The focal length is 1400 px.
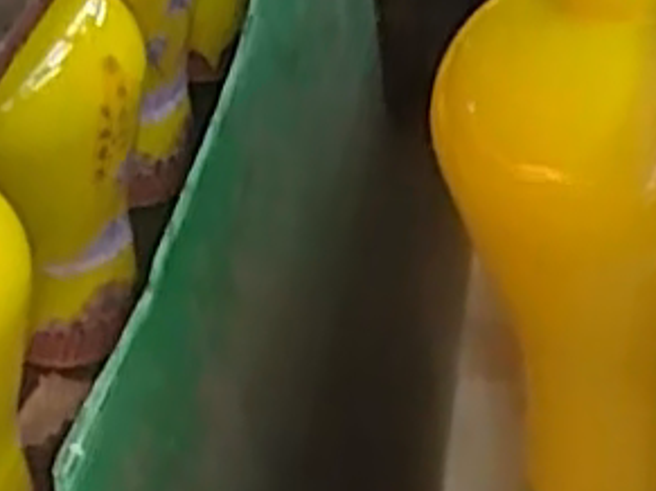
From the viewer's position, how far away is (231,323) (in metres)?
0.626

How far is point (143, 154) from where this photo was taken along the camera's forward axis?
702mm

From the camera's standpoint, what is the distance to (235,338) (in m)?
0.627

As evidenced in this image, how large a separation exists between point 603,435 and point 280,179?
0.410 meters

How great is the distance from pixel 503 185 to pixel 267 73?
1.346ft

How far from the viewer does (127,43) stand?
0.558 m

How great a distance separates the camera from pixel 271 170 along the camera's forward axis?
2.657 ft

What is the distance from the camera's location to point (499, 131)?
15.06 inches

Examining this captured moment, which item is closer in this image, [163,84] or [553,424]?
[553,424]

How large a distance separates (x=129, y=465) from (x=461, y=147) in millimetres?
195

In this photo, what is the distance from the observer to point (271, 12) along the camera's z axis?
0.754m

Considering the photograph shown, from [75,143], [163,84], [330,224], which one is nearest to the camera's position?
[75,143]

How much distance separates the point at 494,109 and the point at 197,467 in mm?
248

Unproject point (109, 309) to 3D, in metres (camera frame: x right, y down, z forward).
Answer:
(-0.099, 0.029, 0.629)

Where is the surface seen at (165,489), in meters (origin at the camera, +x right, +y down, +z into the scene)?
(-0.063, 0.095, 0.543)

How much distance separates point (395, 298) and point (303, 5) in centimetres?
20.3

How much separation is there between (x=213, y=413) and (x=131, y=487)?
8.5 cm

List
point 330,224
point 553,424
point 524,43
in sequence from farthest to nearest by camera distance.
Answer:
1. point 330,224
2. point 553,424
3. point 524,43

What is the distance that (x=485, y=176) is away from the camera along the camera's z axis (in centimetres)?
38.5

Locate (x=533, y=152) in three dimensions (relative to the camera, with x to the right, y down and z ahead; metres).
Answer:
(0.054, -0.025, 0.370)

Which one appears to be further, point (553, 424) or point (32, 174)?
point (32, 174)

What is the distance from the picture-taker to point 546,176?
37.3cm

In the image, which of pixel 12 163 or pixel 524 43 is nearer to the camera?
pixel 524 43
